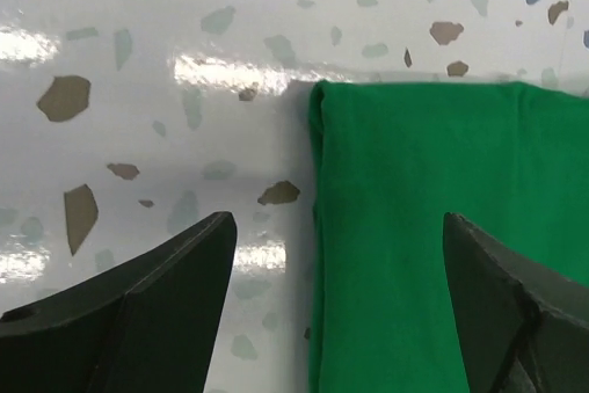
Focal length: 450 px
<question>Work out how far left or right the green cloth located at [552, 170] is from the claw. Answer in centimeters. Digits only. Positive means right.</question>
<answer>11.5</answer>
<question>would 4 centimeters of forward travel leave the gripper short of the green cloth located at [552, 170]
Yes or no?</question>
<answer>yes</answer>
